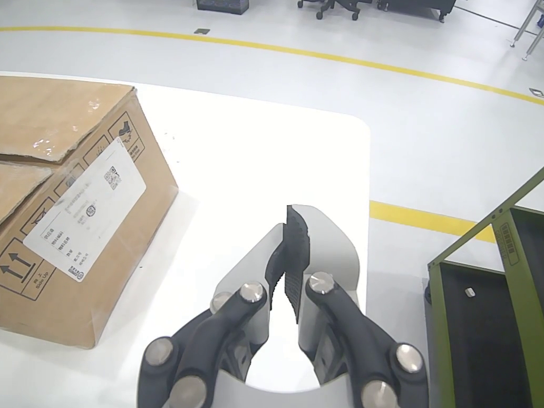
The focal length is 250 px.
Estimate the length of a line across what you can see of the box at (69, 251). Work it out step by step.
True span ≈ 27.4 cm
Opposite edges: (69, 80), (69, 345)
Apparent span = 345 − 80 = 265 px
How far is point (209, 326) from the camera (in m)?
0.074
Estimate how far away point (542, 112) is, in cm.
182.7
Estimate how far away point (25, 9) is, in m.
2.372
